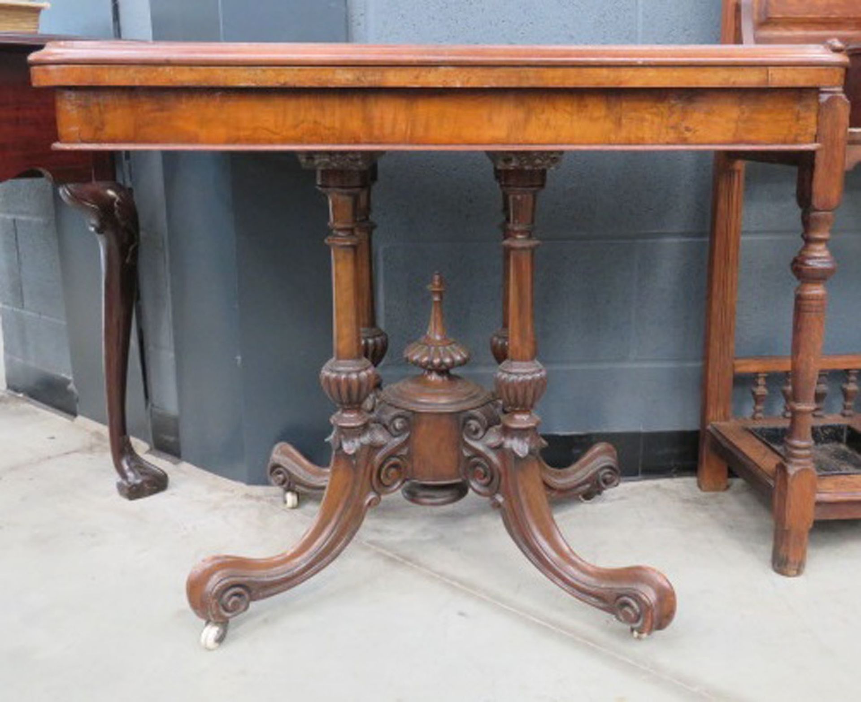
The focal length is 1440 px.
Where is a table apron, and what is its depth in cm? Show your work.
Location: (434, 118)
Endpoints: (57, 113), (816, 118)
Span in pixels = √((816 − 57)² + (118 − 113)²) = 759 px
Real span ≈ 86.2 cm
Distance from the camera = focal length × real span / span in pixels = 1440 × 86.2 / 759 = 163.5 cm
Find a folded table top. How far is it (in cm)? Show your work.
Location: (440, 95)
Endpoints: (36, 84), (832, 89)
Span in pixels = √((832 − 36)² + (89 − 84)²) = 796 px
Real span ≈ 89.8 cm
Distance from the camera = focal length × real span / span in pixels = 1440 × 89.8 / 796 = 162.5 cm
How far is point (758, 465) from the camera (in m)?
2.061
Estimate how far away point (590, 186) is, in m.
2.232
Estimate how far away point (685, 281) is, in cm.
228.2
